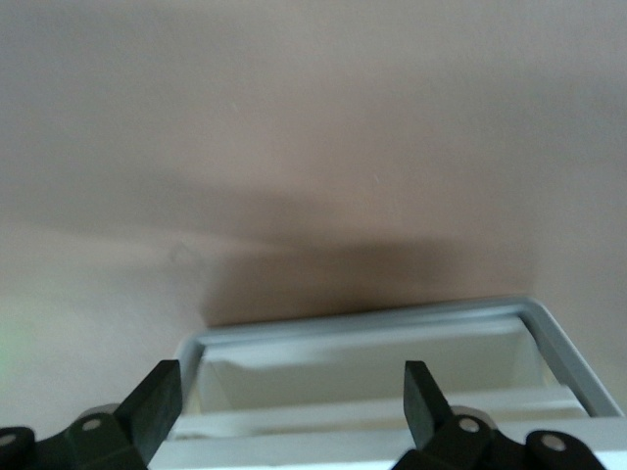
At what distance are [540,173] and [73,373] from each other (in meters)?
0.439

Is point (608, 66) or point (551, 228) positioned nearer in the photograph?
point (608, 66)

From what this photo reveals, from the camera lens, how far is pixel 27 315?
32.9 centimetres

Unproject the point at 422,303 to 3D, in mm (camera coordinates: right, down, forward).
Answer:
(84, 51, 301)

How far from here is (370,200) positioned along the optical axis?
0.253m

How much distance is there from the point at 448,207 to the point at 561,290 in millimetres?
121

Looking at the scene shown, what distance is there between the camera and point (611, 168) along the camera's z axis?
0.234 m

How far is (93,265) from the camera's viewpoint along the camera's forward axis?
11.60 inches

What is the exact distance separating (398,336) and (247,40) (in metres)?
0.226

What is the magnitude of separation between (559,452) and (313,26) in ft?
0.674

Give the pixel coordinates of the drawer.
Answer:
[377,377]

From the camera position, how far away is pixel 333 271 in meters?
0.287

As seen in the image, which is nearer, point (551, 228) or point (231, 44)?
point (231, 44)

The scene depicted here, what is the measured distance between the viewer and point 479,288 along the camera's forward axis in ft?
0.951

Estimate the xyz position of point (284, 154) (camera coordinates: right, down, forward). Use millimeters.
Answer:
(-20, -53, 238)

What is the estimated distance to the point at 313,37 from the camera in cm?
20.2

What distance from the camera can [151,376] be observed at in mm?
132

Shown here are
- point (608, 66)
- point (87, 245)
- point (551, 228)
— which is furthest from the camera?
point (87, 245)
